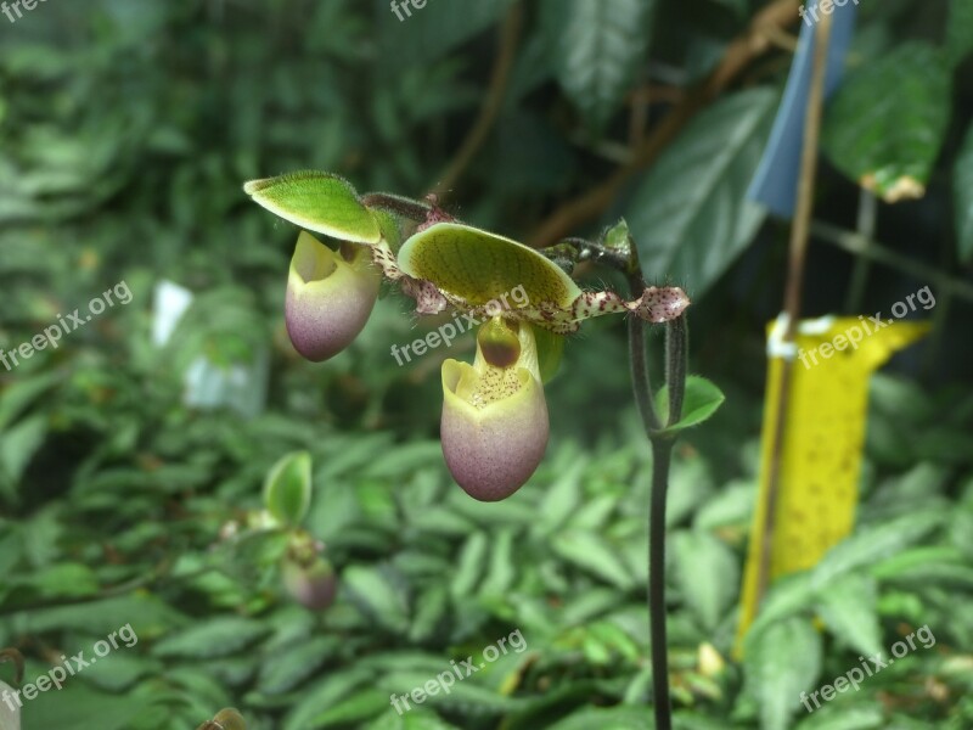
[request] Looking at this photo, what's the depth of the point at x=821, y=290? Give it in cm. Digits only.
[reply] 134.3
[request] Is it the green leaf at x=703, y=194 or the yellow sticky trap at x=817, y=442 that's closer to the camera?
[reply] yellow sticky trap
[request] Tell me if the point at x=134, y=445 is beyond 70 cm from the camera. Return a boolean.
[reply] True
